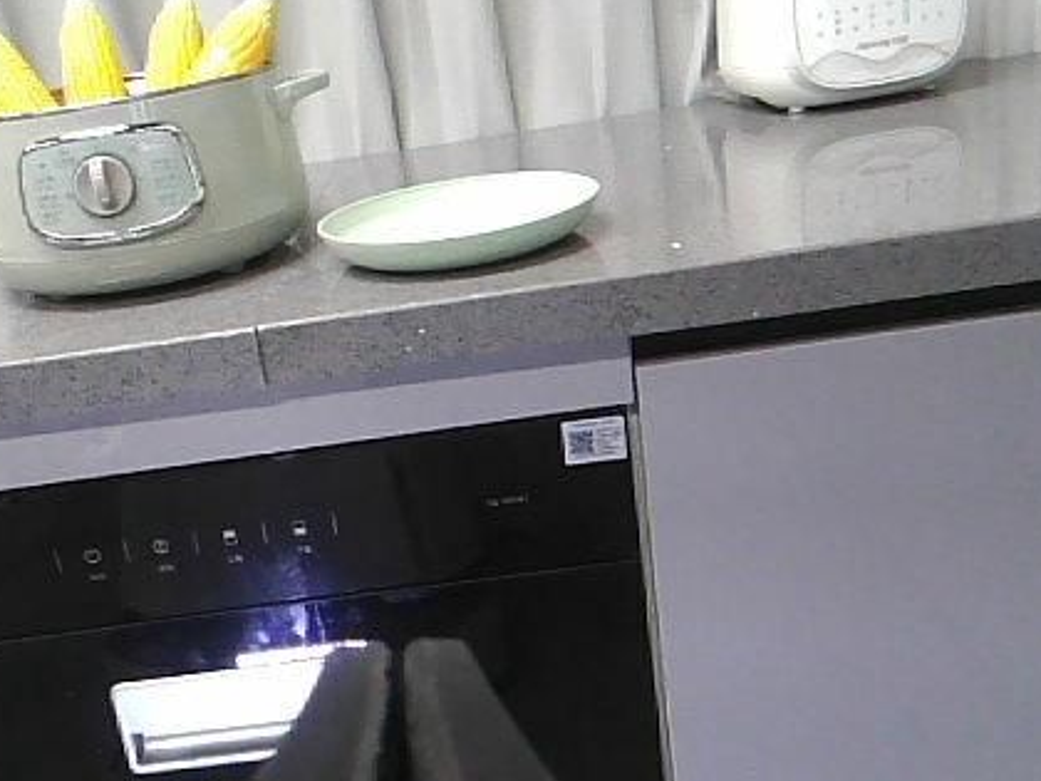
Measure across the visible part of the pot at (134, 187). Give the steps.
Physical size ≈ 12.4 cm
Edge pixels: (120, 98), (150, 284)
Size in pixels = √((150 - 120)² + (284 - 98)²) = 188 px
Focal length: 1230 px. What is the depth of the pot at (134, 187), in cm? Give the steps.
Depth = focal length × physical size / size in pixels = 1230 × 12.4 / 188 = 81.1 cm
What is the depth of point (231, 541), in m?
0.826
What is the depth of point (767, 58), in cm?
114.2
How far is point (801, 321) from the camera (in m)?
0.761
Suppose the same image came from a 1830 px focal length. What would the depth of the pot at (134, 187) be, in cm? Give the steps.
Depth = focal length × physical size / size in pixels = 1830 × 12.4 / 188 = 120.7 cm
